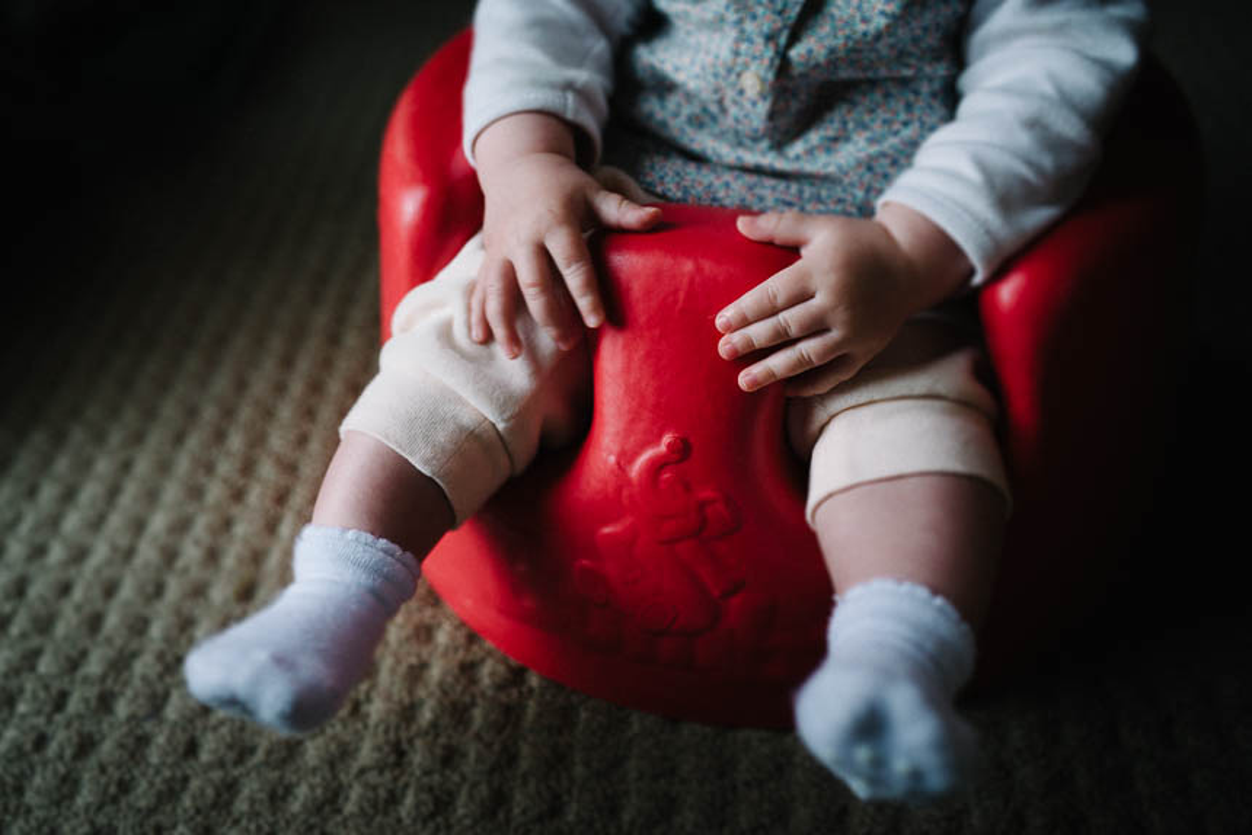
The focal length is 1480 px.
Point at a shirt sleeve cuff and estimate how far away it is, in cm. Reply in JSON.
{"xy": [952, 227], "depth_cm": 61.9}
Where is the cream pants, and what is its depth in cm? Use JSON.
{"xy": [545, 393], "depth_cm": 63.8}
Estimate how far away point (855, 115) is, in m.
0.690
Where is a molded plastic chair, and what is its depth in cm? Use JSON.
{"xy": [716, 463], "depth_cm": 61.6}
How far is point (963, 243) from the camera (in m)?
0.618
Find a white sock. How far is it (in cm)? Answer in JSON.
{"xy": [306, 633], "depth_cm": 55.2}
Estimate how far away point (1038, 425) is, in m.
0.625
